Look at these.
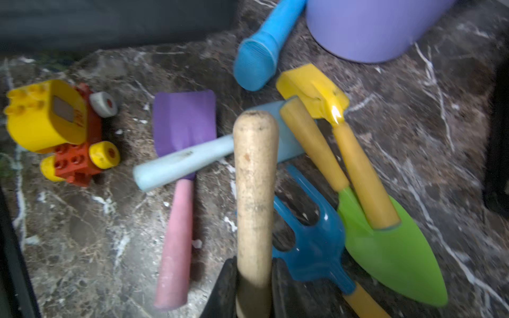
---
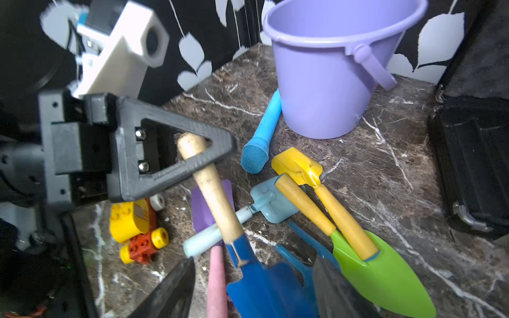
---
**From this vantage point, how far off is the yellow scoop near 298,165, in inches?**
11.8 inches.

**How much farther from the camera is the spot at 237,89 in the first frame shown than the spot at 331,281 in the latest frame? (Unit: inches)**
6.5 inches.

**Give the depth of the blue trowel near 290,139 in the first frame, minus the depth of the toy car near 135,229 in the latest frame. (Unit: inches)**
-2.0 inches.

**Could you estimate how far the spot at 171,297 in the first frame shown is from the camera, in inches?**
5.5 inches.

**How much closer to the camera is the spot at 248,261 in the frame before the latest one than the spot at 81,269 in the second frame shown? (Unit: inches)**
8.4 inches.

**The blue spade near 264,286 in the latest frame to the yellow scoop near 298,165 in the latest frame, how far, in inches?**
7.8 inches.

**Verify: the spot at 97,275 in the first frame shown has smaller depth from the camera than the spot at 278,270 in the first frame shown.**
No.

